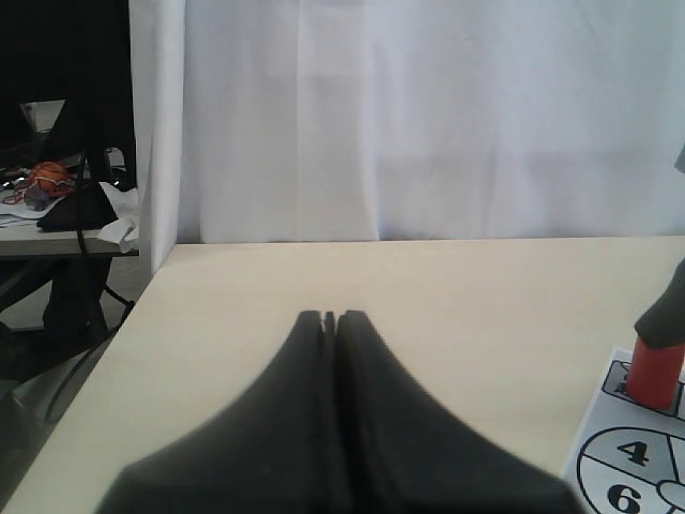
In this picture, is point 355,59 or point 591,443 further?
point 355,59

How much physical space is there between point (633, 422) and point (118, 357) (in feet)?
1.425

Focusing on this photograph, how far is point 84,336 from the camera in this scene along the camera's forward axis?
3.428 ft

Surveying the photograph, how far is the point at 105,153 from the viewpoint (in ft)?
2.612

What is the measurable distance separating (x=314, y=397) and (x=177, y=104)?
0.602 meters

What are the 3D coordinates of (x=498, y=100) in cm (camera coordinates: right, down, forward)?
(18.8, -15.8, 63.0)

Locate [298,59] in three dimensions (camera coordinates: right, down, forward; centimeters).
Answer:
(-4.9, -20.1, 61.2)

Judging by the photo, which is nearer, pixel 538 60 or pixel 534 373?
pixel 534 373

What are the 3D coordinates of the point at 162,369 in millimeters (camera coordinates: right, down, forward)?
(-160, 123, 476)

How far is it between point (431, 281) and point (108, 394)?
344 mm

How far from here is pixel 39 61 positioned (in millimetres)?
784

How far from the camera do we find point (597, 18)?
0.595m

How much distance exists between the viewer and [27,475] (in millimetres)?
372

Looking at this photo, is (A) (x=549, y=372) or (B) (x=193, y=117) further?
(B) (x=193, y=117)

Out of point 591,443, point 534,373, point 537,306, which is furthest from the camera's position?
point 537,306

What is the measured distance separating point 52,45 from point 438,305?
2.126 feet

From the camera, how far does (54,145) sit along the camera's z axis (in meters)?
0.953

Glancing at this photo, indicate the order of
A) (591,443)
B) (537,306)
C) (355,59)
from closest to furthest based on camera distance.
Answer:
1. (591,443)
2. (537,306)
3. (355,59)

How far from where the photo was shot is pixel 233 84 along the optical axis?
0.629 metres

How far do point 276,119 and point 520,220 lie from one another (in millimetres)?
338

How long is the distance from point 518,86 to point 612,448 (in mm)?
413

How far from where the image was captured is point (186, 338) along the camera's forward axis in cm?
51.8

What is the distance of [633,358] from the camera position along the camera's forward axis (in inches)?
16.37
